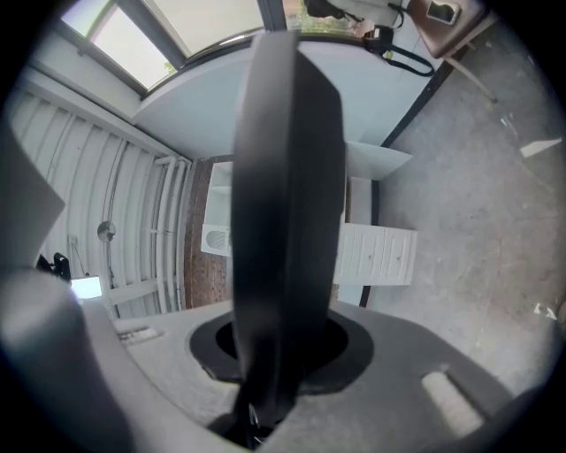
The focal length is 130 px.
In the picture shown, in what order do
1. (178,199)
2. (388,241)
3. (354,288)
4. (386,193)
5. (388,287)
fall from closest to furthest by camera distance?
(388,241) < (388,287) < (386,193) < (354,288) < (178,199)

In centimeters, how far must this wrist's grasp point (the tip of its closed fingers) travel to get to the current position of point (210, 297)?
208.7

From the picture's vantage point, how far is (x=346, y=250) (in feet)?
2.62

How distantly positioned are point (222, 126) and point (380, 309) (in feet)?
8.19

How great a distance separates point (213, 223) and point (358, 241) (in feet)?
4.77

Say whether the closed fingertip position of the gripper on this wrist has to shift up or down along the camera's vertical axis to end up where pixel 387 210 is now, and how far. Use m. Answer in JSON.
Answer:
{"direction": "up", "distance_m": 0.235}

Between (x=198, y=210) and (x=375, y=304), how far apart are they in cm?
250.7

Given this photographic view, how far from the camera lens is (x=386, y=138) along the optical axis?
0.97 meters

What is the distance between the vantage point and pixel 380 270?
30.07 inches

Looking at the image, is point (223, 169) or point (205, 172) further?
point (205, 172)

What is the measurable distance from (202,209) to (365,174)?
2105 millimetres

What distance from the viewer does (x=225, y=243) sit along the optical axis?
1.29 meters

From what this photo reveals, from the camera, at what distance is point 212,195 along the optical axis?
1402mm

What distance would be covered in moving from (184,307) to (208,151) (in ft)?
8.03

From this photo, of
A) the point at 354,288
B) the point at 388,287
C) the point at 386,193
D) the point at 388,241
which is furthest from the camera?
the point at 354,288

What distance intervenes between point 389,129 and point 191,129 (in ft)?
6.71

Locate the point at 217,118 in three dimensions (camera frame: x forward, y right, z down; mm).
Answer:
(1047, -691, -1118)

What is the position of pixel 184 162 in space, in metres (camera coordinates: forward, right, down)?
(1.484, -1.392, -0.908)

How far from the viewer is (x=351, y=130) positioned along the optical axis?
3.194 ft

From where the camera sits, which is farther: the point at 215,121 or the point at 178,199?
the point at 178,199

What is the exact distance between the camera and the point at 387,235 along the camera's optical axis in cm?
76.5

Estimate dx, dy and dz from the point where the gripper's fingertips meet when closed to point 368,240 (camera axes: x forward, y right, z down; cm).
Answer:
(67.7, 54.6, 2.6)

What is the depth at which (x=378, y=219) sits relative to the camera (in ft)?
4.38

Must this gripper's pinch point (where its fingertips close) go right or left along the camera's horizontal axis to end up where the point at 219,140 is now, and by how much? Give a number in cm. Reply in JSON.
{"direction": "left", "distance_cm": 80.4}

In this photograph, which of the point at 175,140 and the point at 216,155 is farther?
the point at 216,155

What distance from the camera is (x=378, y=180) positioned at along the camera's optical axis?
1325 mm

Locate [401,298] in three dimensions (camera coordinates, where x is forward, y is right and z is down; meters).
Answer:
(0.790, 0.922, 0.562)
